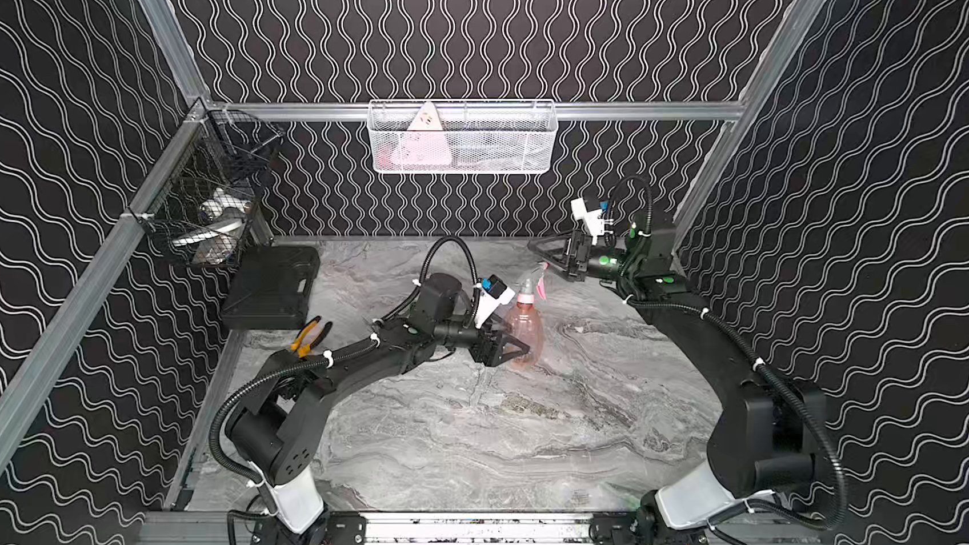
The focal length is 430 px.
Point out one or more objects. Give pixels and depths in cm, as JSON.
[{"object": "black wire mesh basket", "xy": [203, 209], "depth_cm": 85.9}, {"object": "black plastic case", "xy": [272, 285], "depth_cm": 105.8}, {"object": "white items in basket", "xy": [223, 216], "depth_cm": 88.5}, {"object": "pink triangle card", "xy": [423, 141], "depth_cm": 91.6}]
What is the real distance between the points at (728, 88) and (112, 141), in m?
1.21
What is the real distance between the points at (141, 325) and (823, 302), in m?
1.21
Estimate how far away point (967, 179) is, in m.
0.53
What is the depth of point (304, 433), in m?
0.47
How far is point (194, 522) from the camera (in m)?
0.79
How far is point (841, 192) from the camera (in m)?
0.71
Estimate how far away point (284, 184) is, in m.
1.13
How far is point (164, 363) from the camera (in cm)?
82.6
